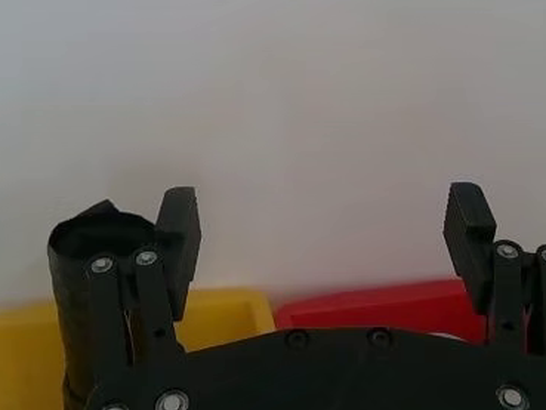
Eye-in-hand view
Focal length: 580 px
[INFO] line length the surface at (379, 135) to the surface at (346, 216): 2.3 in
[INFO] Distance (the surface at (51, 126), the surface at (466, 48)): 9.4 in
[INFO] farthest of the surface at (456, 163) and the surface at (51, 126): the surface at (456, 163)
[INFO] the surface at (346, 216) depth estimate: 14.6 in
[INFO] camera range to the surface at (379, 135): 13.5 in
